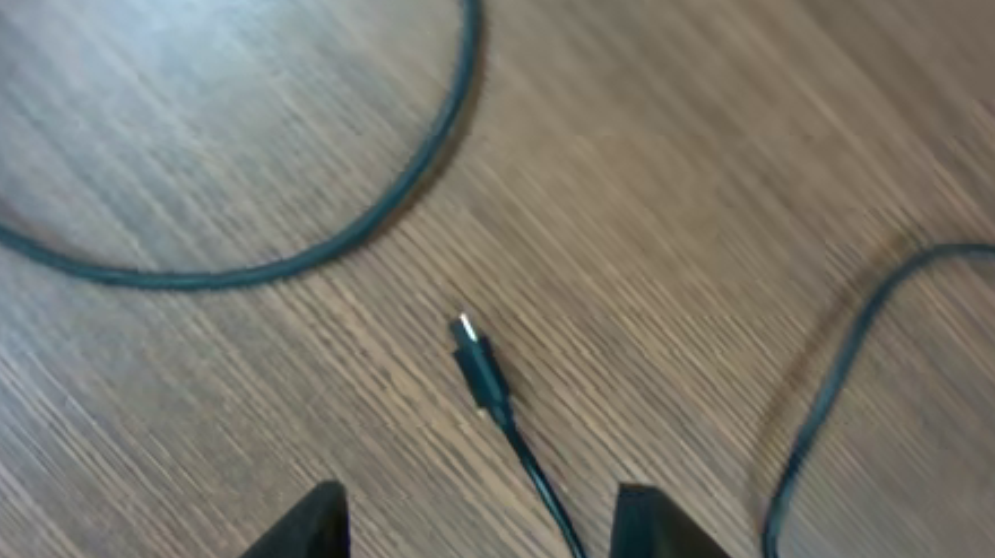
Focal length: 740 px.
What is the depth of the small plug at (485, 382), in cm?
19.1
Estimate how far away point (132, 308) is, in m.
0.189
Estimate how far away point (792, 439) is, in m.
0.191
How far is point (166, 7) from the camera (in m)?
0.191
